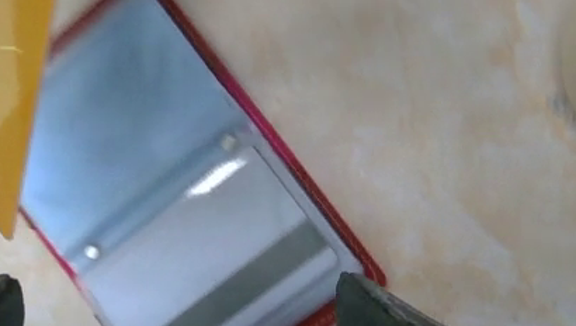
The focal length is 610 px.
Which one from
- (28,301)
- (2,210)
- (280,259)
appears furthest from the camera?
(28,301)

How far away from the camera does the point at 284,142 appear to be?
0.24m

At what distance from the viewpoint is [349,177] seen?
0.23m

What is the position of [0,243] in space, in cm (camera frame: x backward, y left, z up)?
(-24.7, 12.5, -3.5)

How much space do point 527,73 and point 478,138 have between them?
0.03 m

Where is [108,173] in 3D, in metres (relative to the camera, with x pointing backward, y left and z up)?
(-0.235, 0.071, -0.004)

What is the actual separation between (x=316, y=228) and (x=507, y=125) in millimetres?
77

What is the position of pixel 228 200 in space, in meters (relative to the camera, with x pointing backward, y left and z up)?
(-0.225, 0.023, -0.014)

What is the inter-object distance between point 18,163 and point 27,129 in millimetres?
12

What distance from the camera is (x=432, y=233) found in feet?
0.76

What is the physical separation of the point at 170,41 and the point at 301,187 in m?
0.08

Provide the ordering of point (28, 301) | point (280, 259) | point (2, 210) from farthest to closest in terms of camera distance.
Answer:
point (28, 301), point (280, 259), point (2, 210)

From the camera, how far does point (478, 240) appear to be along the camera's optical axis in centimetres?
23.0

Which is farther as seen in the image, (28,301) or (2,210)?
(28,301)

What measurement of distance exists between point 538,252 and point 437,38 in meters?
0.08

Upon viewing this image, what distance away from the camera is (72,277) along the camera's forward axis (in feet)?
0.79

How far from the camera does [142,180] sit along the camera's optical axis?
233 millimetres

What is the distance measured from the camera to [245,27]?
0.24 meters

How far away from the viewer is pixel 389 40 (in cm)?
23.5

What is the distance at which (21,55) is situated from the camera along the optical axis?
15.0 centimetres

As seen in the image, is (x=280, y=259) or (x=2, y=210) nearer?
(x=2, y=210)

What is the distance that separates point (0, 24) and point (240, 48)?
10.5 cm

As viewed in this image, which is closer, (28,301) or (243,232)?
(243,232)
